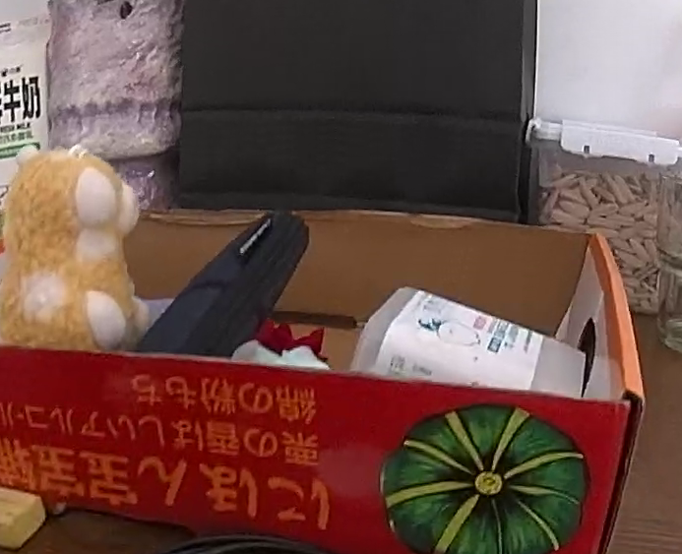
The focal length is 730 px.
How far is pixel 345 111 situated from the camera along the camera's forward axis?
51.6 cm

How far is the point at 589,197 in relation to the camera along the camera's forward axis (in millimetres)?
475

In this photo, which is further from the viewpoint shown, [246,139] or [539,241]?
[246,139]

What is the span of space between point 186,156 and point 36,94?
179mm

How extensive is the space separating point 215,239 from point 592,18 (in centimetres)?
34.6

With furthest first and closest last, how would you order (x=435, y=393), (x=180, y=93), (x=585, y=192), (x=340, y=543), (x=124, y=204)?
1. (x=180, y=93)
2. (x=585, y=192)
3. (x=124, y=204)
4. (x=340, y=543)
5. (x=435, y=393)

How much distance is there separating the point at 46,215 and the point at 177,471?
0.410ft

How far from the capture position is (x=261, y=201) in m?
0.547

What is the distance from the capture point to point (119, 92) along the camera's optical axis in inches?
21.77

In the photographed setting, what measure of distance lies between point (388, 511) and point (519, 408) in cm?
5.2

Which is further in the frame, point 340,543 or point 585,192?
point 585,192

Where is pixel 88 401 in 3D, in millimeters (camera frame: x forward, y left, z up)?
(225, 82, -37)

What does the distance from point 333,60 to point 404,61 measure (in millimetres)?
52

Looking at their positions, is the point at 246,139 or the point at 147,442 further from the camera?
the point at 246,139

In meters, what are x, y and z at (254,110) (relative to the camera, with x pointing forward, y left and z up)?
(0.536, 0.064, 0.126)

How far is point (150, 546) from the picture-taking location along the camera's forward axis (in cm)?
23.2

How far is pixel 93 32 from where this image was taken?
1.775 ft

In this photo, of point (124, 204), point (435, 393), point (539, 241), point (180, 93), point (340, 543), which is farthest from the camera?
point (180, 93)

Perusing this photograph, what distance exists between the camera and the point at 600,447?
0.184m

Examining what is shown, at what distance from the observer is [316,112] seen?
0.522 meters

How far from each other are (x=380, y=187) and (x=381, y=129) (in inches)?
1.65

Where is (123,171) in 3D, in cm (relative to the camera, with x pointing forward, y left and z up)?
(58.2, 17.6, 9.3)

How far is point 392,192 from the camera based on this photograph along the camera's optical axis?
0.516 m
